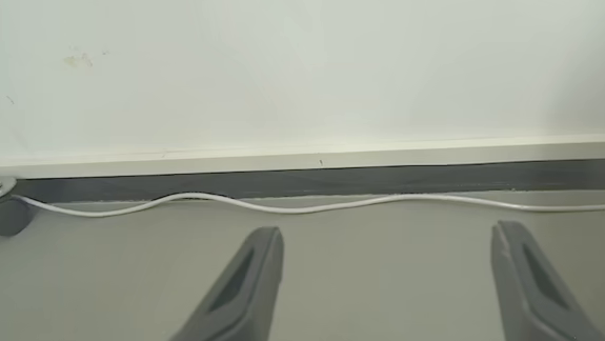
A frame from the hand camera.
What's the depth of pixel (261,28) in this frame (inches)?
22.0 in
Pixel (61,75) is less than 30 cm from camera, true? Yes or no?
no
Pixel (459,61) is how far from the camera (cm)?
52.1 cm
